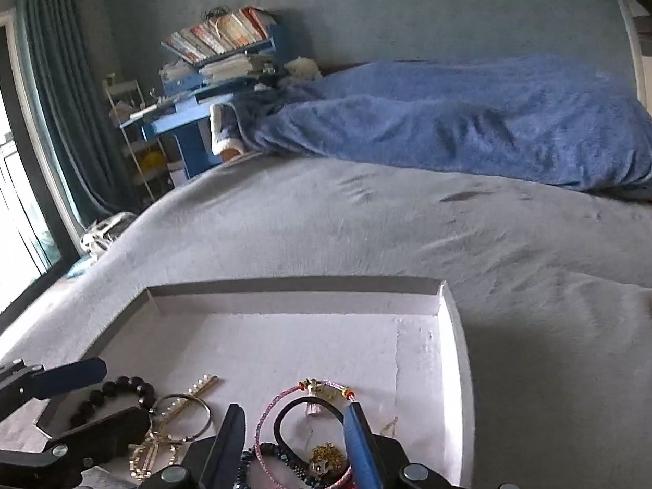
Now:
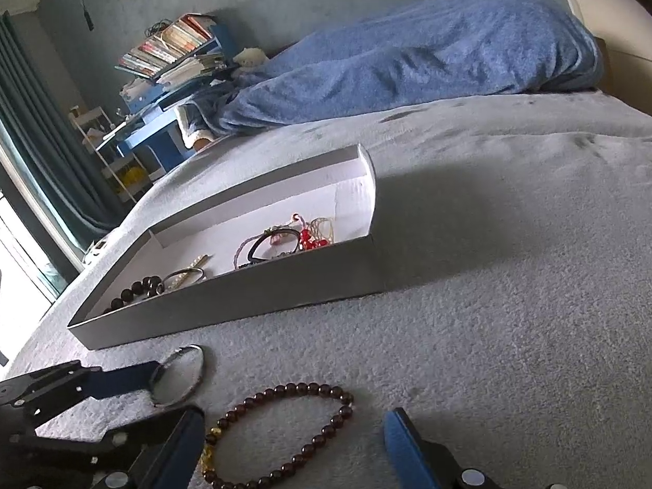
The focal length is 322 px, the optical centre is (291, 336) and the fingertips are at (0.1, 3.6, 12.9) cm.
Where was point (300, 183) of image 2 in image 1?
[351, 301]
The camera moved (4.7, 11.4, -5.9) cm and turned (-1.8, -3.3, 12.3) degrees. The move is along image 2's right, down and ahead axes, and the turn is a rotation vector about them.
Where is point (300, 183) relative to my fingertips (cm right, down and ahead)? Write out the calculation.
Same point in image 1: (351, 301)
Lens distortion: too large to triangulate
Depth by eye ≈ 31.1 cm
Right of the camera ≈ 0.9 cm
Down from the camera ≈ -16.0 cm
From the fingertips = (right, down, depth) − fingertips = (0.9, -16.0, 31.1) − (0.1, 3.6, 12.9) = (0.8, -19.6, 18.2) cm
Between the fingers? no
